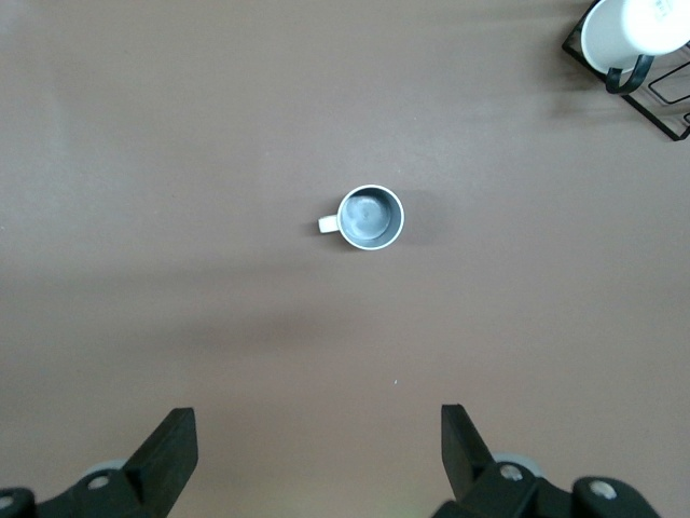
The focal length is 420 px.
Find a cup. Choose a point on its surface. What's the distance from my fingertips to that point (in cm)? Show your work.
Where the fingertips would meet: at (320, 412), depth ~ 16.4 cm
Cup: at (370, 218), depth ~ 61.0 cm
Forward = object depth - fingertip depth = 61.0 - 16.4 = 44.6 cm
Right of the fingertips ~ 4.4 cm
Down from the fingertips ~ -12.1 cm
Distance = sqrt(forward**2 + right**2 + down**2) = sqrt(44.6**2 + 4.4**2 + (-12.1)**2) = 46.4 cm
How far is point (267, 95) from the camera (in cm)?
58.8
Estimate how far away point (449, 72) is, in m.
0.587
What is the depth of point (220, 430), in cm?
66.0
